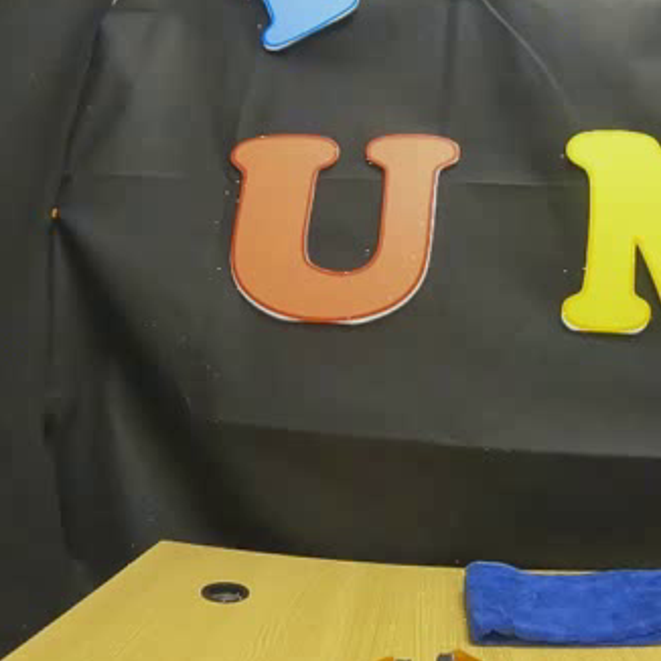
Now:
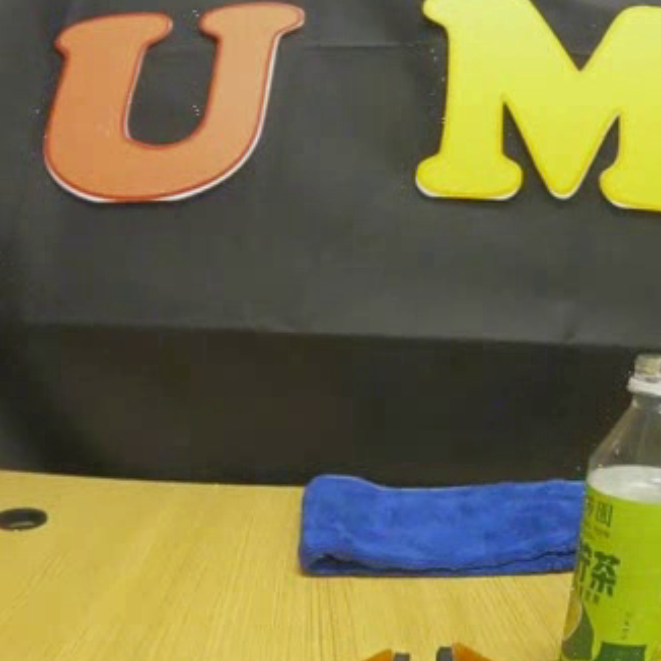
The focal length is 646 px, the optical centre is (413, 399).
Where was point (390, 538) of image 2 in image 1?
[538, 616]
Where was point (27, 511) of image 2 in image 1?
[229, 585]
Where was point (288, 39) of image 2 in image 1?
[446, 174]
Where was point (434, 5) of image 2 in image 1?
[576, 147]
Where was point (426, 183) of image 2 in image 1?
[570, 318]
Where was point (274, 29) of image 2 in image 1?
[433, 163]
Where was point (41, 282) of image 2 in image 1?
[233, 386]
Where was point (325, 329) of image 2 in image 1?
[485, 441]
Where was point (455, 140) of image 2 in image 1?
[594, 280]
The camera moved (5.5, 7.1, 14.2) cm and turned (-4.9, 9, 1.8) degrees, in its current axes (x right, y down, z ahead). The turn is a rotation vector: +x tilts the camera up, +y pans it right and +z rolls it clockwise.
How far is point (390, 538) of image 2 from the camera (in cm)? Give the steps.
In image 1: (538, 616)
Lens distortion: too large to triangulate
Estimated depth ≈ 51.0 cm
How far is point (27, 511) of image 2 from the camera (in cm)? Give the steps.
In image 1: (229, 585)
Lens distortion: too large to triangulate
Estimated depth ≈ 53.9 cm
